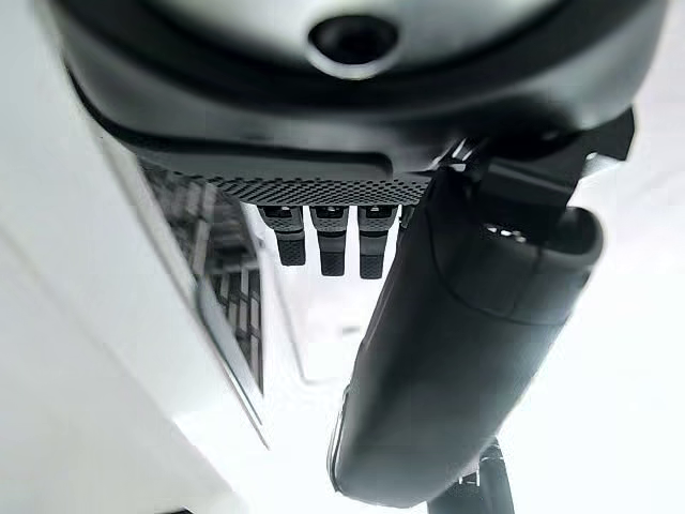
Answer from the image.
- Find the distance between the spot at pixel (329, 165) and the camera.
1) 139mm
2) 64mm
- 2
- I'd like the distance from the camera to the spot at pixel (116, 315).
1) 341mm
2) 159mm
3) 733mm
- 2
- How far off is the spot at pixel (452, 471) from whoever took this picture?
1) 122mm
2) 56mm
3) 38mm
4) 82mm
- 4
